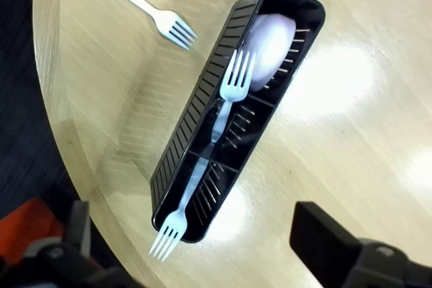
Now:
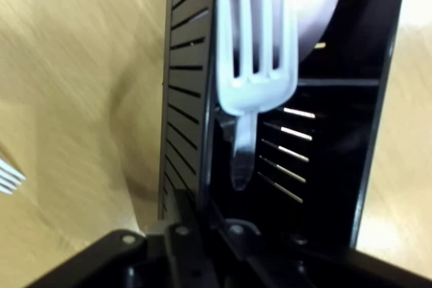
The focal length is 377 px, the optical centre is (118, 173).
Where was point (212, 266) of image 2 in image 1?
on the gripper
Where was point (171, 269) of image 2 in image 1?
on the gripper
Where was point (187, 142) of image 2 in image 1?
moved
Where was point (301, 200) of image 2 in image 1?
moved
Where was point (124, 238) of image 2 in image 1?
on the gripper
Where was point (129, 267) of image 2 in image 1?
on the gripper
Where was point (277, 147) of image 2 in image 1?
moved
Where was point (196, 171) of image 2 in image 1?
moved
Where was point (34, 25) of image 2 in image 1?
out of view
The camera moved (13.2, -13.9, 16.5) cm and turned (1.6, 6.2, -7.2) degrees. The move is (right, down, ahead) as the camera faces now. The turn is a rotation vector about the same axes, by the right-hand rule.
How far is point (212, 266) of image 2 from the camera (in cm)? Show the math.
Same point in image 1: it moves with the camera, so can't triangulate
Depth ≈ 10.1 cm
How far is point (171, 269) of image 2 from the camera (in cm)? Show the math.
Same point in image 1: it moves with the camera, so can't triangulate
Depth ≈ 9.9 cm
